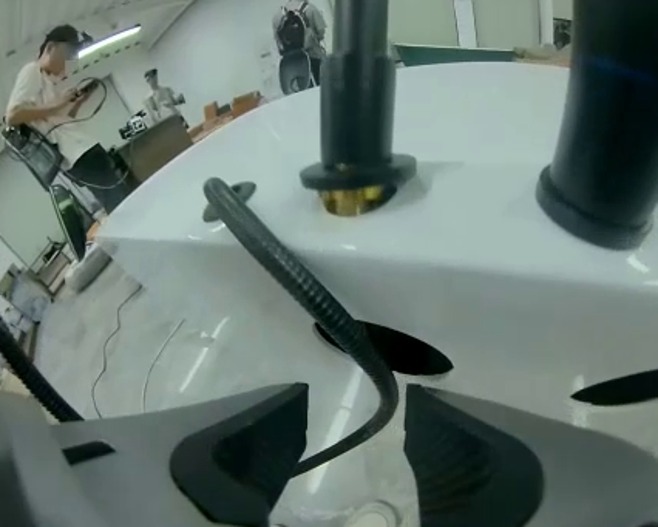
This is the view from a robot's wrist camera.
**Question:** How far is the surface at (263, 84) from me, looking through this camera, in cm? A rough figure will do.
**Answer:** 318 cm, roughly.

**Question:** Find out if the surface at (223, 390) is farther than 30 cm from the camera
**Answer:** Yes

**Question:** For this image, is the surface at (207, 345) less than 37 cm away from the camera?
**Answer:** No

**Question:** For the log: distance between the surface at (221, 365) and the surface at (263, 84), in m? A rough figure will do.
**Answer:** Looks like 4.05 m.

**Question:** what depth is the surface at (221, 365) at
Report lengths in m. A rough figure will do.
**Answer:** Estimated at 0.79 m.

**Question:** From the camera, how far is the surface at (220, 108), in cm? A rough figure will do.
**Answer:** Its depth is about 416 cm.

